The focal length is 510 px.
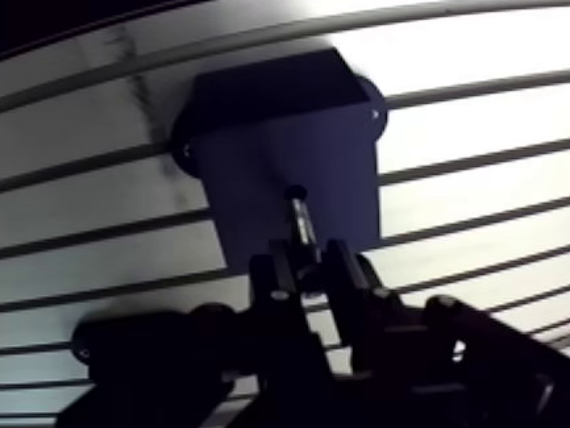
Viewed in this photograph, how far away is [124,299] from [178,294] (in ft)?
0.129

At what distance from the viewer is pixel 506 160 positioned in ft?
1.006

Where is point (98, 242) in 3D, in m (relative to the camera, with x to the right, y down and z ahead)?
(-0.118, 0.019, 0.306)

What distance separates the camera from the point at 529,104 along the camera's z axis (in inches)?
11.10

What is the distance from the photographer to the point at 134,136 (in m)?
0.265

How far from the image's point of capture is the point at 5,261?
306 millimetres

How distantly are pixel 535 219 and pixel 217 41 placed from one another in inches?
9.98

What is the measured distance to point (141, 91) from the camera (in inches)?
9.88

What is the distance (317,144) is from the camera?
20.3cm

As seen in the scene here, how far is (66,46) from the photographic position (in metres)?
0.229

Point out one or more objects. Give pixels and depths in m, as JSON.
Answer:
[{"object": "dark blue block", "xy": [275, 131], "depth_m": 0.197}]

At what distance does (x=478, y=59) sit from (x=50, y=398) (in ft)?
1.428

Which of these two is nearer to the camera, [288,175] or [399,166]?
[288,175]

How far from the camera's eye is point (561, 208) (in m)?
0.337

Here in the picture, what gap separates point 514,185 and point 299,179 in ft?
0.602

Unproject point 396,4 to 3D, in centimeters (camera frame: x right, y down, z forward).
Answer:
(6.0, -10.6, 23.9)

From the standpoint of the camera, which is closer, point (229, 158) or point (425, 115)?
point (229, 158)

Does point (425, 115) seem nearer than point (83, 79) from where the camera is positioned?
No
